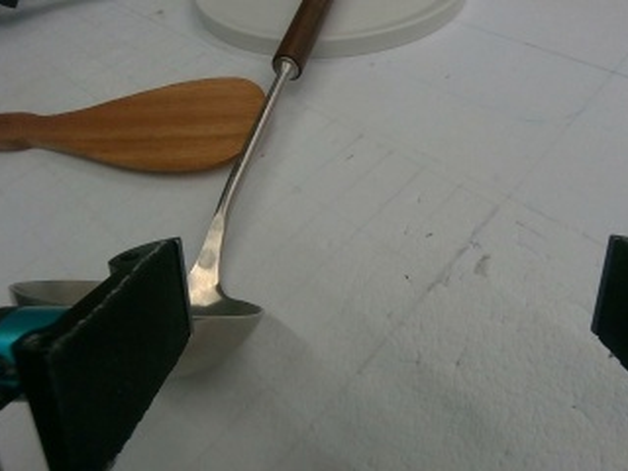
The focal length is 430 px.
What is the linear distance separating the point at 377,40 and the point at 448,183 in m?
0.122

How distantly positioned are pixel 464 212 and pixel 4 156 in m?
0.240

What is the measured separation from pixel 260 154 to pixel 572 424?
17.3cm

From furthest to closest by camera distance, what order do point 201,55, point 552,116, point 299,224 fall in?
point 201,55 → point 552,116 → point 299,224

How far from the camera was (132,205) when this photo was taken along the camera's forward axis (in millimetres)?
206

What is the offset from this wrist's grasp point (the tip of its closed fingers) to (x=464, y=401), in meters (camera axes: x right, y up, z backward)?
(0.031, -0.047, -0.022)

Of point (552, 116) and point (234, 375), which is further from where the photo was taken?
point (552, 116)

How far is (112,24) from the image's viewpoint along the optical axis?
0.326 meters

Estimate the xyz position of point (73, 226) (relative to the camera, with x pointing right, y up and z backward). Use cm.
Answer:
(-10.8, 0.4, -20.1)

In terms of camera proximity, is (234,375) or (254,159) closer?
(234,375)

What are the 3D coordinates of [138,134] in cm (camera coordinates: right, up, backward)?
(-9.0, 5.2, -22.7)

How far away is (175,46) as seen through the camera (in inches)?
11.66

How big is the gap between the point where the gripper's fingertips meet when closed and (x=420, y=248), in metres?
0.065

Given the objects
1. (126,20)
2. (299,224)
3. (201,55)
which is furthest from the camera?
(126,20)

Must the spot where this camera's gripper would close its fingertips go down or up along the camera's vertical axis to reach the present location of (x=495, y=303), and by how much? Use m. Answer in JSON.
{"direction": "down", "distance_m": 0.019}

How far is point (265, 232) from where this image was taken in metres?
0.186

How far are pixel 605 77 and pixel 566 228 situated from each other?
0.395 ft

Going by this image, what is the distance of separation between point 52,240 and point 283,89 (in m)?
0.142

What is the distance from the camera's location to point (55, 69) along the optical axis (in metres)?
0.293

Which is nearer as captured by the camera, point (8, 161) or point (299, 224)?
point (299, 224)

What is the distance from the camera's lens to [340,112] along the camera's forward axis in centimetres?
23.2

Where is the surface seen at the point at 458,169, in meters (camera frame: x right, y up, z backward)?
(0.068, 0.031, -0.196)

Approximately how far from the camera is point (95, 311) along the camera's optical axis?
0.064 m

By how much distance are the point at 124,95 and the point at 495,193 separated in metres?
0.220

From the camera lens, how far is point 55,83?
0.281 metres

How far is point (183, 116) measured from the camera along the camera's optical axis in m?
0.232

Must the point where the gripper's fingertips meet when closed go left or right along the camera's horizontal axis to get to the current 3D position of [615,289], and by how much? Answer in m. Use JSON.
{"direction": "right", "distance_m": 0.042}
